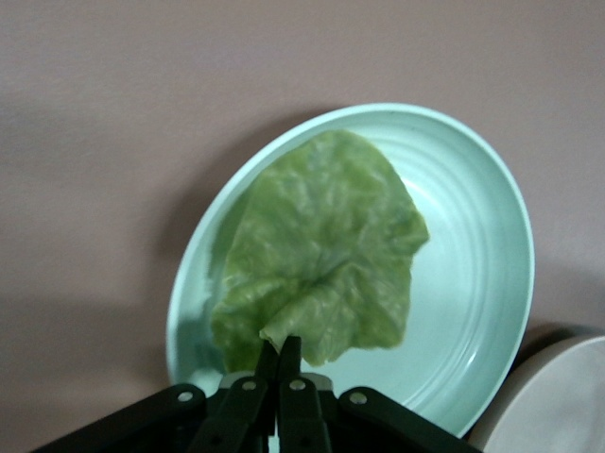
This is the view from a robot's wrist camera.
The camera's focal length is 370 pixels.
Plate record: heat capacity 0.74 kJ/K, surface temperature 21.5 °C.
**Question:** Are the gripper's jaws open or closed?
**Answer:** Closed, or nearly so

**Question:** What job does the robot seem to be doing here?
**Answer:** Handling a leaf on a plate

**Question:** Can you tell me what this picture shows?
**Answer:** A black gripper is positioned at the edge of a green, lettuce-like leaf lying on a mint-coloured plate, with part of a pale round object at the lower right.

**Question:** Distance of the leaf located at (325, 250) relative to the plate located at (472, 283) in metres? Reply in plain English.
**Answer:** That's roughly 0.107 m.

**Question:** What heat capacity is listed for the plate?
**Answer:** The plate's listed heat capacity is 0.74 kJ/K.

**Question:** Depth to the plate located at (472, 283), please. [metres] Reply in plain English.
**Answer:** Roughly 0.217 m from the viewpoint.

